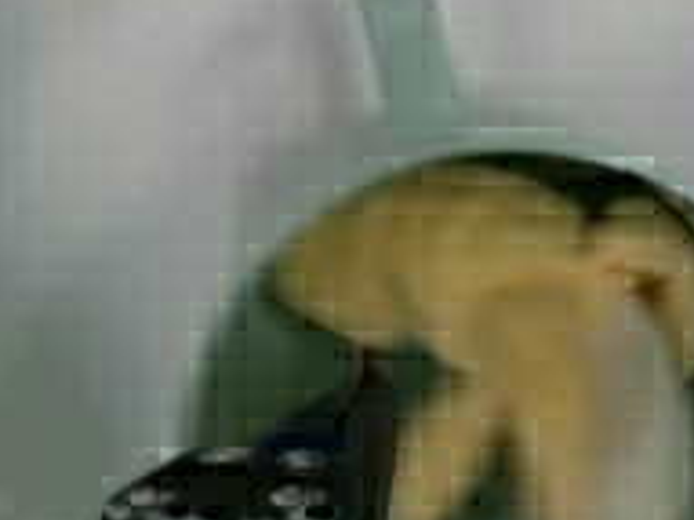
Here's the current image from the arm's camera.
Q1. What distance separates the spot at pixel <132, 343> from the camera in centimetres? Digits only.
A1. 28.4

Q2. Please report the distance between the lens and the spot at pixel <136, 430>. Report lengths in centimetres. Digits only.
A2. 28.3

Q3. Please tell me the depth of the spot at pixel <521, 56> as seen from the camera. Report lengths in centimetres. Digits only.
A3. 27.2

Q4. Say the depth of the spot at pixel <539, 372>. Report lengths in centimetres. Digits only.
A4. 24.6

Q5. what depth is the spot at pixel <688, 60> at
Report lengths in centimetres. Digits only.
A5. 26.5

Q6. How far apart are the spot at pixel <372, 85> and the spot at pixel <136, 430> in real space, point to point in centimetres? Digits only.
A6. 10.3

Q7. I need the actual distance from the spot at pixel <655, 409> to the spot at pixel <132, 343>, not the on-screen one. Report lengths in centimetres. Digits only.
A7. 12.8

